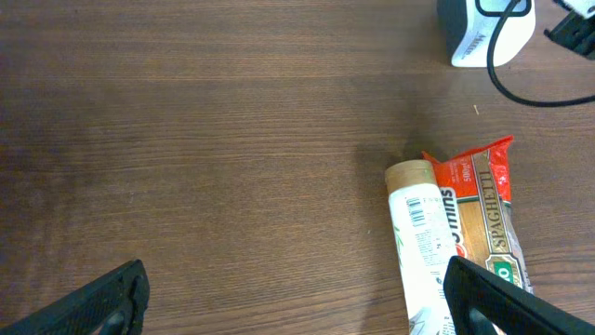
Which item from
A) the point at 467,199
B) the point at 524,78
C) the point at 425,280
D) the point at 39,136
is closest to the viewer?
the point at 425,280

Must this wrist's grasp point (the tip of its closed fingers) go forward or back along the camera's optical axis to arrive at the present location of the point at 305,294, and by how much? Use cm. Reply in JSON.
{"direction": "forward", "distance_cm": 18.9}

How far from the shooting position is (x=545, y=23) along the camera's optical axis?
1.477 ft

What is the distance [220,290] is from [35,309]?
0.158m

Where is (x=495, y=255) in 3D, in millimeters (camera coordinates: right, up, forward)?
(173, -77, 264)

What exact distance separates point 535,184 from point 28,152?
0.561m

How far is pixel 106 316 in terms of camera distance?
0.076 metres

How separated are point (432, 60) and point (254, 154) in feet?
0.898

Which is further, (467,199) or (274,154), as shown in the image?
(274,154)

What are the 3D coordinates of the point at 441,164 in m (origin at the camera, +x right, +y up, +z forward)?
(0.152, 0.004, 0.321)

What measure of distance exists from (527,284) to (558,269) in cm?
10.1

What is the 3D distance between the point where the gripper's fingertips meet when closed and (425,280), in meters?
0.213

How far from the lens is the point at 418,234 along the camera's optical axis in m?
0.276

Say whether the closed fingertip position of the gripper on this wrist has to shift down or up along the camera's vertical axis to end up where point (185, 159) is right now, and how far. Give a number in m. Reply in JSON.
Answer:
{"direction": "up", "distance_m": 0.043}

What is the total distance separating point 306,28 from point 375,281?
12.77 inches

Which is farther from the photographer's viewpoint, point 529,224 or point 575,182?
point 575,182

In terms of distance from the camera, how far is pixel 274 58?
382 mm

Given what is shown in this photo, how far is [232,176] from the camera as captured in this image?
0.320 m

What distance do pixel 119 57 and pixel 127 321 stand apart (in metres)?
0.369

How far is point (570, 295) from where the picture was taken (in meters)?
0.306

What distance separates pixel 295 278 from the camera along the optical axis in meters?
0.289

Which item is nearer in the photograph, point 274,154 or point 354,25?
point 274,154

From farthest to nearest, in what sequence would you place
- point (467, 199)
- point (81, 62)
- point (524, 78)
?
point (524, 78), point (81, 62), point (467, 199)

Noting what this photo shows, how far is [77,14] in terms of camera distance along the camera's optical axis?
379 millimetres

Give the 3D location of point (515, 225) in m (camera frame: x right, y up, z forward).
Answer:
(0.239, -0.063, 0.330)

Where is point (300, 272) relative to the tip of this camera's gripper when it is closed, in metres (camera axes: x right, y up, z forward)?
(0.003, -0.067, 0.196)

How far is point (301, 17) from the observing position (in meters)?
0.410
